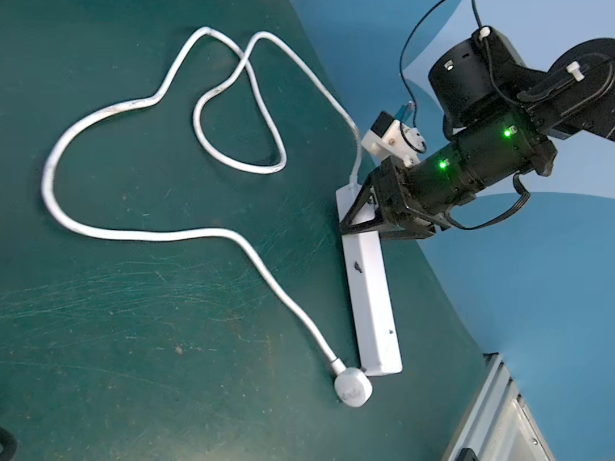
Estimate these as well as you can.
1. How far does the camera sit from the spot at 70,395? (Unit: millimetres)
Roughly 233 millimetres.
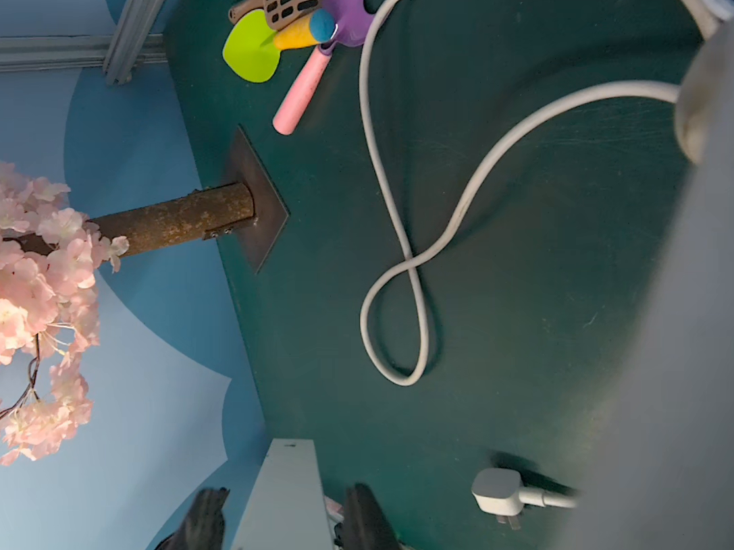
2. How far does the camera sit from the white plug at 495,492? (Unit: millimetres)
Roughly 390 millimetres.
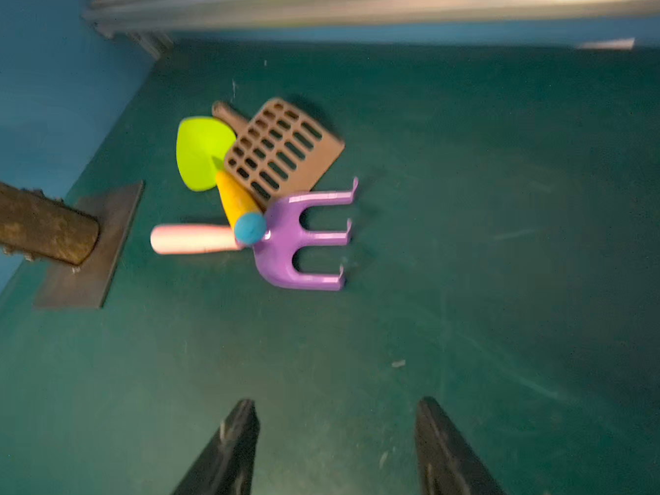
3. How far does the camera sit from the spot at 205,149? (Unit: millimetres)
Roughly 358 millimetres.
